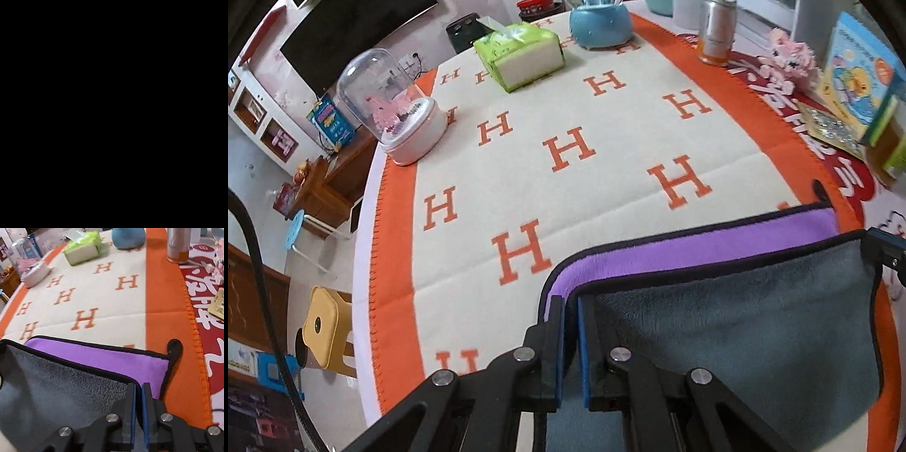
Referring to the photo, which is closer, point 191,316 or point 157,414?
point 157,414

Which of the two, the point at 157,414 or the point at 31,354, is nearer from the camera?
the point at 157,414

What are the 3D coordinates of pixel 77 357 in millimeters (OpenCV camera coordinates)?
(-52, 25, 223)

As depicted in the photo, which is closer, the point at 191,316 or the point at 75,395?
the point at 75,395

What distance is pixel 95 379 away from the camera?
0.157m

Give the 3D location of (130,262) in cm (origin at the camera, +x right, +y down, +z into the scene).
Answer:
(4.0, -19.1, 34.2)

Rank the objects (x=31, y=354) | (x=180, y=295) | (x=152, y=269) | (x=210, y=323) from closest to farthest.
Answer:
1. (x=210, y=323)
2. (x=31, y=354)
3. (x=180, y=295)
4. (x=152, y=269)

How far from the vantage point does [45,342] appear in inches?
10.36

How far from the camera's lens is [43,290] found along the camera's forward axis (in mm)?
394

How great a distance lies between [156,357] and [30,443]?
0.218 m

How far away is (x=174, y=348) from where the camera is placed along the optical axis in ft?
0.615

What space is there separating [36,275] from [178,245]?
16.64 inches

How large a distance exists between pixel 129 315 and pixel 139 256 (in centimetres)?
21.0

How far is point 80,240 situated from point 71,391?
0.412 metres

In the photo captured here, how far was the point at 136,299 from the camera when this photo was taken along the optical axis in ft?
0.854

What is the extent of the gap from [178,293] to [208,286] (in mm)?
67

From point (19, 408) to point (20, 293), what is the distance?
424mm

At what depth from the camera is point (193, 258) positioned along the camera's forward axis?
0.977ft

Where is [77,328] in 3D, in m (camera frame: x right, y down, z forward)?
(-0.060, -0.019, 0.263)

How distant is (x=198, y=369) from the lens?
0.543 ft

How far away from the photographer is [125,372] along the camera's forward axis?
18.6 centimetres

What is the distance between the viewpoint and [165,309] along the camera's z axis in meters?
0.231

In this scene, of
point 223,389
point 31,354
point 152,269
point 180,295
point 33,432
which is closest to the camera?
point 223,389
